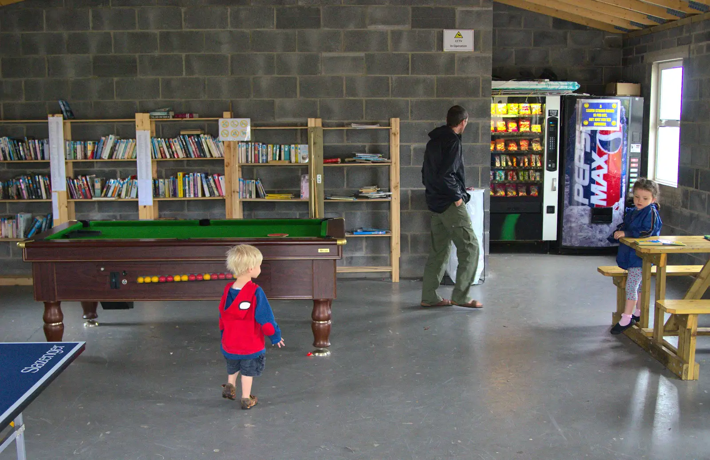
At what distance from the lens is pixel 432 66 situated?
7.23 meters

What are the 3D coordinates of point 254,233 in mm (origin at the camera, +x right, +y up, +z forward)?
(-747, -30, 5289)

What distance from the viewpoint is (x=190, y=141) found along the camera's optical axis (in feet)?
23.6

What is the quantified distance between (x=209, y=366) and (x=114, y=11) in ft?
13.8

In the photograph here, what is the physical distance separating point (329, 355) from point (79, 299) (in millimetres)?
1723

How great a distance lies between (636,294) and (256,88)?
4.14 meters

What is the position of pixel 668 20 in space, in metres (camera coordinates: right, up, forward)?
(3.48, 2.33, 7.95)

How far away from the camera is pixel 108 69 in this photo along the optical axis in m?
7.27

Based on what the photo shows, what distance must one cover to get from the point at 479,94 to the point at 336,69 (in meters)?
1.47

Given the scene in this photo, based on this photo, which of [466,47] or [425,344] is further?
[466,47]

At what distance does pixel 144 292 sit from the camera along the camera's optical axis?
4727 mm

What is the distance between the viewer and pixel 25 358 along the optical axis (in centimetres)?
288

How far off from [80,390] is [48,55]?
4270 millimetres

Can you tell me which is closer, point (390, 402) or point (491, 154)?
point (390, 402)

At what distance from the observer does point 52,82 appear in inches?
287

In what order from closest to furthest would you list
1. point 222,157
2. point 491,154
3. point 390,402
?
point 390,402 → point 222,157 → point 491,154

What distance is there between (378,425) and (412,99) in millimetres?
4234

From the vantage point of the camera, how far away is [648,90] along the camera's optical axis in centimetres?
872

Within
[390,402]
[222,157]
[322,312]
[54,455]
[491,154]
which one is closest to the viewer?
[54,455]

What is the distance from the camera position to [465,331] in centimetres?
549

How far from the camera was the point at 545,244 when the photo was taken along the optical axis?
9.04 m

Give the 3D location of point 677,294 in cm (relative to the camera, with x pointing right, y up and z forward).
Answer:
(297, -59, 659)
